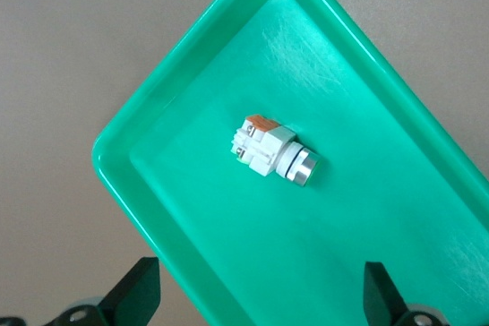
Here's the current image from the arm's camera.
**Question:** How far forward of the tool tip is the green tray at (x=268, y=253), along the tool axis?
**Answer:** ~13.4 centimetres

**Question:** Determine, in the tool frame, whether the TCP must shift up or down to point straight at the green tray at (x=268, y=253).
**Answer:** down

